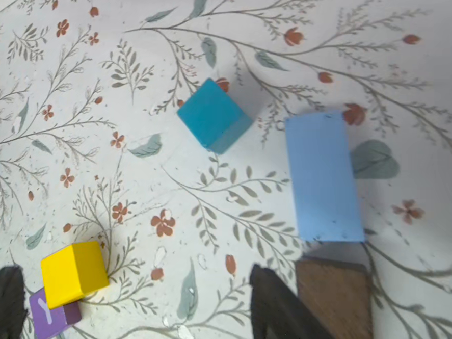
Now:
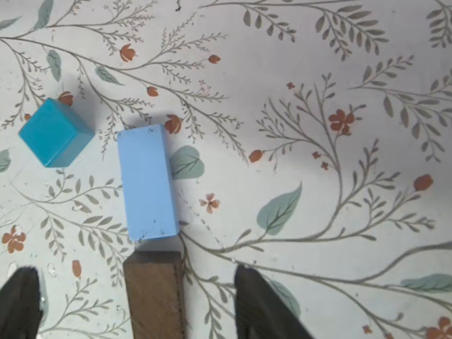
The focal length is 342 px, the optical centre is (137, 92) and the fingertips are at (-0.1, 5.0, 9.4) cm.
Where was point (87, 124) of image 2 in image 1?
[244, 111]
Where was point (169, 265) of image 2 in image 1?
[359, 275]
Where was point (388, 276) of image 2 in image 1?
out of view
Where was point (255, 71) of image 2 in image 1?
out of view
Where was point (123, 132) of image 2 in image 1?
[290, 121]
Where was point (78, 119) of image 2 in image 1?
[235, 106]
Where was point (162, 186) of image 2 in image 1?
[343, 184]
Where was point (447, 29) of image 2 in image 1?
out of view
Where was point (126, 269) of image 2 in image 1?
[299, 271]
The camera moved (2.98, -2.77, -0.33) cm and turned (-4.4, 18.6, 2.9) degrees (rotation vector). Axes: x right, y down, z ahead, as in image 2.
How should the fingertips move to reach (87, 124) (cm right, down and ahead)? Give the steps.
In image 1: (244, 111)
Lens distortion: small
With the camera's turn undone = (244, 111) rotated by (4.4, -18.6, -2.9) degrees = (130, 82)
Disparity in x = 130 - 87 = 43 px
Pixels from centre = 130 - 137 = -7 px
Depth = (focal length * move right - pixels from centre * move ahead) / disparity = (342 * 2.98 - (-7) * (-0.33)) / 43 = (1019.16 - 2.31) / 43 = 1016.85 / 43 = 23.6 cm
Right of the camera = (x - centre x) * depth / focal length = (87 - 137) * 23.6 / 342 = -3.5 cm
Down from the camera = (y - centre y) * depth / focal length = (124 - 92) * 23.6 / 342 = 2.2 cm
Offset = (right, down, depth) - fingertips = (-3.5, 2.2, 23.6) - (-0.1, 5.0, 9.4) = (-3.4, -2.8, 14.2) cm
Between the fingers? no
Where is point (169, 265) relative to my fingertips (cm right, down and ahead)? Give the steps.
In image 1: (359, 275)
Lens distortion: small
With the camera's turn undone = (359, 275) rotated by (4.4, -18.6, -2.9) degrees = (227, 214)
Disparity in x = 227 - 169 = 58 px
Pixels from centre = 227 - 137 = 90 px
Depth = (focal length * move right - pixels from centre * move ahead) / disparity = (342 * 2.98 - 90 * (-0.33)) / 58 = (1019.16 - (-29.7)) / 58 = 1048.86 / 58 = 18.1 cm
Right of the camera: about 1.7 cm
Down from the camera: about 8.6 cm
Offset = (right, down, depth) - fingertips = (1.7, 8.6, 18.1) - (-0.1, 5.0, 9.4) = (1.8, 3.6, 8.7) cm
Between the fingers? no
